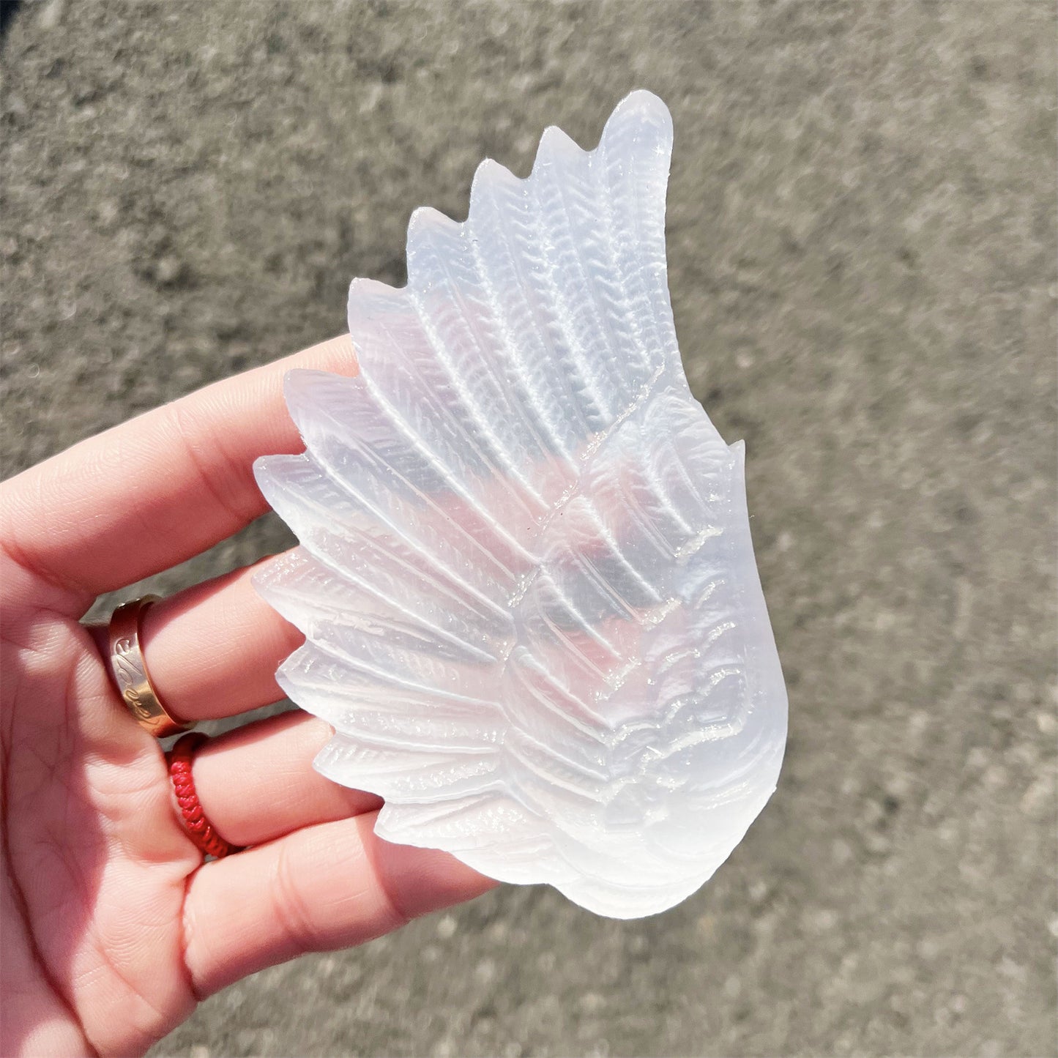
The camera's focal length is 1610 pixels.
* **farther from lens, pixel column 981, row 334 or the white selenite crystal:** pixel column 981, row 334
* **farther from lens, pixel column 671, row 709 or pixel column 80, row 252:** pixel column 80, row 252
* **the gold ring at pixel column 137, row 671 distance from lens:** 24.0 cm
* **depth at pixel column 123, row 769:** 23.9 cm
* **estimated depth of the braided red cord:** 24.1 cm
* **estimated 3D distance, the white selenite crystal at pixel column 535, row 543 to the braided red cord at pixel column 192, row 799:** 7.0 cm
